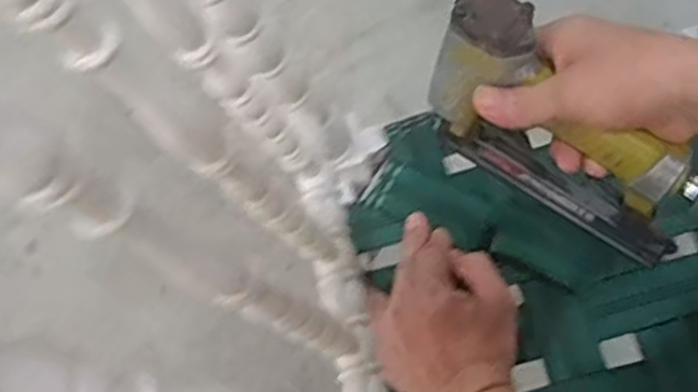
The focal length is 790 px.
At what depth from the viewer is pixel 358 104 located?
3.919 ft

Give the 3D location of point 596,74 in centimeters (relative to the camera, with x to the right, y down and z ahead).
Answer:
(14.2, -7.0, 43.6)

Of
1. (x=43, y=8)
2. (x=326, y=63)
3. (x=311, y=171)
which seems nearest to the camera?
(x=43, y=8)

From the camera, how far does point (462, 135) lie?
1.780ft

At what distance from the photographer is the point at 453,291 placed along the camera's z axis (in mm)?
556

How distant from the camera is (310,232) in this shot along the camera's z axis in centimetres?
47.6

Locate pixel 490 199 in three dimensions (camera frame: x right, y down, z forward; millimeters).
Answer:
(117, 2, 637)

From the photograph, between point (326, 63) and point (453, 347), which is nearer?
point (453, 347)

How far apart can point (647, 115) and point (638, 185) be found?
0.060 metres

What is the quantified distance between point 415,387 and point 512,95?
0.746 feet

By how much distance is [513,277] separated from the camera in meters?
0.608

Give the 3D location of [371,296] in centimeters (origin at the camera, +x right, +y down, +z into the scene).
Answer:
(1.9, 7.5, 59.5)

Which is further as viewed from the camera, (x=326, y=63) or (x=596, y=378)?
(x=326, y=63)

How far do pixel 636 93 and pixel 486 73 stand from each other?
0.096 meters

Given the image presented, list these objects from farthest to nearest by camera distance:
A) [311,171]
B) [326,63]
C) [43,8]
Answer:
[326,63]
[311,171]
[43,8]

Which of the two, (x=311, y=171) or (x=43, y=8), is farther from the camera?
(x=311, y=171)

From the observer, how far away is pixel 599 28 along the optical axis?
45.7cm

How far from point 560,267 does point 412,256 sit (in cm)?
11.8

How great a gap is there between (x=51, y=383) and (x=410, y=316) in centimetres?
38.1

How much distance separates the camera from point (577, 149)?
0.488 meters

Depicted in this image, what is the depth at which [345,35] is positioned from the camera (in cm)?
121.1

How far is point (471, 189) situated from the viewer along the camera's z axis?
643 millimetres

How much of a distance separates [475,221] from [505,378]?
0.141 metres
